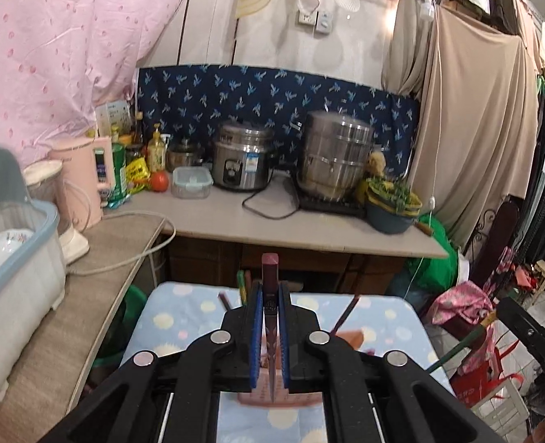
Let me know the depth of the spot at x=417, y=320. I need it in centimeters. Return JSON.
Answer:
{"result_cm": 56}
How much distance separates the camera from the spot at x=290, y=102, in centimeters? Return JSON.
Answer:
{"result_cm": 110}
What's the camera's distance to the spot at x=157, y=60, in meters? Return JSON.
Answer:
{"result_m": 1.03}
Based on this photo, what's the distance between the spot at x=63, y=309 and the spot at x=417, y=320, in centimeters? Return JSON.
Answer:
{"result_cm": 84}
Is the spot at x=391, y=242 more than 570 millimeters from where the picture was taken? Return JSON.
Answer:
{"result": true}
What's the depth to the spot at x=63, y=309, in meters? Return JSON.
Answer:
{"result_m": 0.35}
